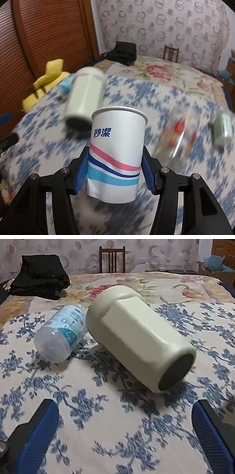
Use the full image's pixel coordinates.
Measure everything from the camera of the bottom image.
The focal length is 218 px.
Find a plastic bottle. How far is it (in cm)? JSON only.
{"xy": [62, 333], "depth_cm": 27.1}
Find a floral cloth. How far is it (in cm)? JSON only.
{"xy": [113, 450], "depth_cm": 19.3}
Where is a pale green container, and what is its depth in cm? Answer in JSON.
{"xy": [139, 342], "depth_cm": 23.3}
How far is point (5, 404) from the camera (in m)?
0.227
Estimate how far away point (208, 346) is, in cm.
33.5
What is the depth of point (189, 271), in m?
2.092
